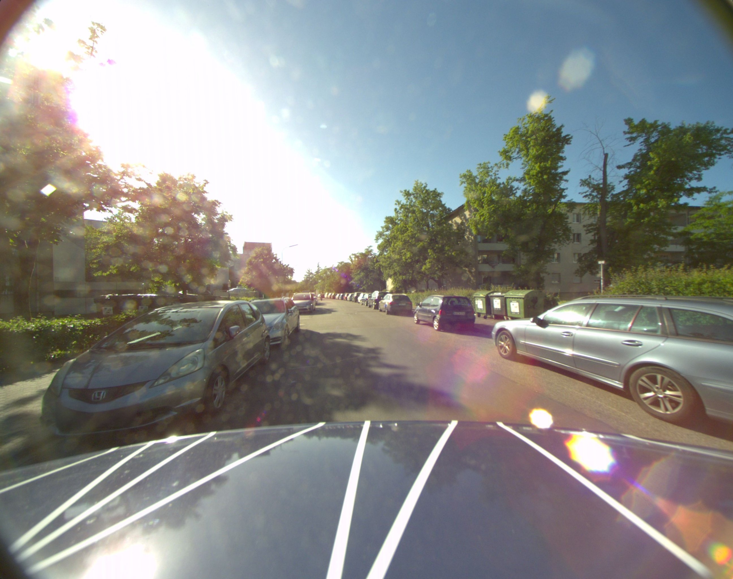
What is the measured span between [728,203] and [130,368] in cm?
3880

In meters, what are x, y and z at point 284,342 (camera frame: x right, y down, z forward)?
(-2.48, 1.47, 7.61)

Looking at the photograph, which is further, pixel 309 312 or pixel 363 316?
pixel 309 312

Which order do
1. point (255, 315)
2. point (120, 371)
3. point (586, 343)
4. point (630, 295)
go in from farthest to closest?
point (630, 295), point (255, 315), point (586, 343), point (120, 371)

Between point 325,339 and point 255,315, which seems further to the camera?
point 325,339

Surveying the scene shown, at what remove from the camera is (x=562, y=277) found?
3520 centimetres

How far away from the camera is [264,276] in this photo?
1197 inches

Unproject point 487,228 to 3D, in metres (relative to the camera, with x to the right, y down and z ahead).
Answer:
(11.30, -6.05, 24.40)

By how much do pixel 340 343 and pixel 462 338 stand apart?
4.50 m

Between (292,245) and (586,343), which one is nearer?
(586,343)

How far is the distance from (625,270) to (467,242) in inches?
685

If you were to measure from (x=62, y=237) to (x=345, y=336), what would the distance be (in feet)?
32.4

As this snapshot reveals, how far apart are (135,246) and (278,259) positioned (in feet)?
54.4

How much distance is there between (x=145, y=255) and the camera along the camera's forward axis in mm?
16525

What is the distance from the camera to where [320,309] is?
83.4 feet

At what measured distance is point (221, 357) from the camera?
3.72 meters

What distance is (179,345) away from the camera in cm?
464

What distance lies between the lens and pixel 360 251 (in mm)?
64935

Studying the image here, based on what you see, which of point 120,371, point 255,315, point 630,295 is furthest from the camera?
point 630,295

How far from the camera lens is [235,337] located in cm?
464

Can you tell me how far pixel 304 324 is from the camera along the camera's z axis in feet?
45.6

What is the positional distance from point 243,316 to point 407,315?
45.8 ft

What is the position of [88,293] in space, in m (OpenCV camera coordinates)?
(-19.54, 0.04, 18.00)
